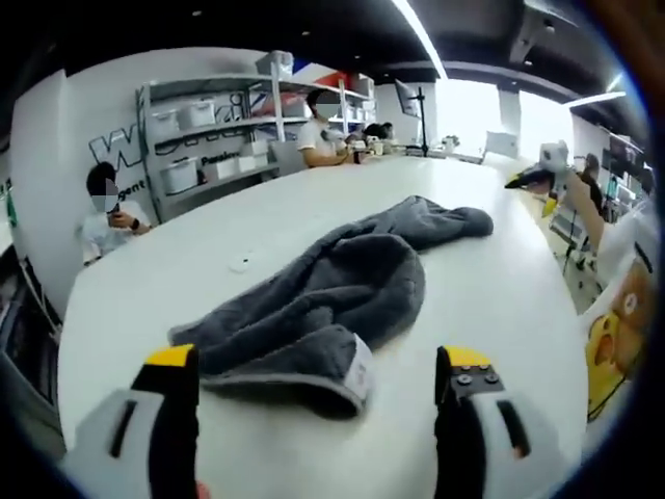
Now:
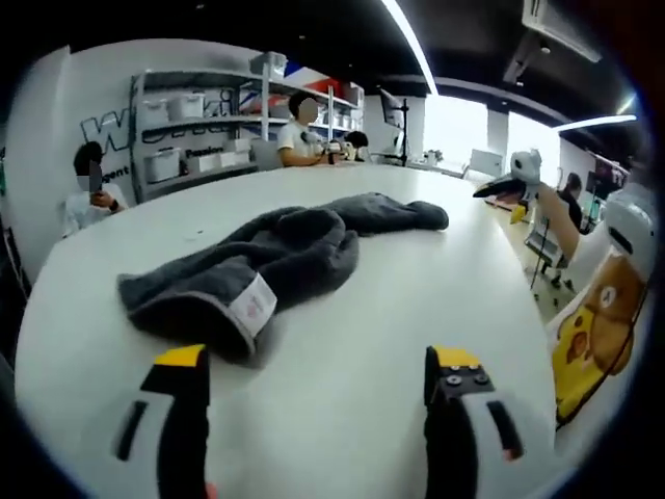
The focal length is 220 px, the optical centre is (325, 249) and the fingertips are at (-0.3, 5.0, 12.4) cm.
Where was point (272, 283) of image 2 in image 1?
[360, 333]
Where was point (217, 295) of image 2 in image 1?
[330, 376]
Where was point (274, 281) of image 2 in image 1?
[362, 330]
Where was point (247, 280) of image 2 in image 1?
[349, 346]
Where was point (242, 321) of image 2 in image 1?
[354, 391]
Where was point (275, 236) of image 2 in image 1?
[337, 266]
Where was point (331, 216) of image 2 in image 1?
[400, 244]
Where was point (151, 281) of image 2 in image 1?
[210, 335]
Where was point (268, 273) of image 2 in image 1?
[354, 324]
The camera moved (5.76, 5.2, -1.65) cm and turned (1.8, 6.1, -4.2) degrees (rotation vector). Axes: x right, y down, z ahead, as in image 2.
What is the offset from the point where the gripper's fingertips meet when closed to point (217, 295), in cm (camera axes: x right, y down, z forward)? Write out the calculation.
In image 1: (330, 376)
Lens distortion: too large to triangulate
Depth by eye: about 14.0 cm
Right of the camera: about -7.7 cm
Down from the camera: about 3.3 cm
Offset = (right, down, depth) - fingertips = (-7.7, 3.3, 14.0) - (-0.3, 5.0, 12.4) = (-7.4, -1.7, 1.6) cm
Is that point where the fingertips would close? no
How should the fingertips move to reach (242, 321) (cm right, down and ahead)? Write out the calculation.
In image 1: (354, 391)
Lens distortion: too large to triangulate
Depth by eye: about 14.0 cm
Right of the camera: about -5.9 cm
Down from the camera: about 5.0 cm
Offset = (right, down, depth) - fingertips = (-5.9, 5.0, 14.0) - (-0.3, 5.0, 12.4) = (-5.6, 0.0, 1.6) cm
Is that point where the fingertips would close? no
